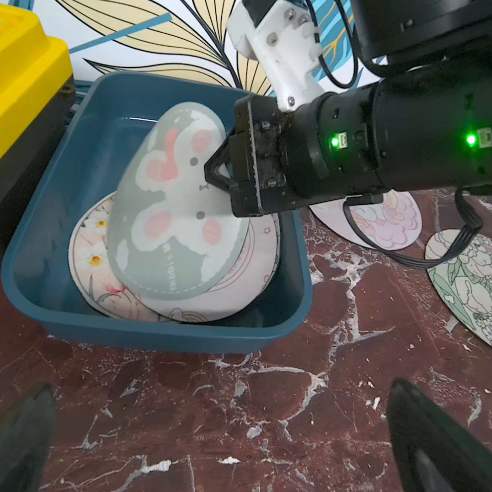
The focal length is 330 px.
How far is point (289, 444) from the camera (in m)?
0.269
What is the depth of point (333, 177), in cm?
18.5
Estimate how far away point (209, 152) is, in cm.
30.4
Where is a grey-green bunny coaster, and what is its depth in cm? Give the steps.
Location: (178, 216)
Opposite edges: (150, 131), (193, 295)
Size in the image = sqrt((193 - 150)^2 + (295 - 131)^2) = 170 px
Physical size ≈ 15.0 cm
Depth = focal length * physical size / size in the image = 330 * 15.0 / 170 = 29.1 cm
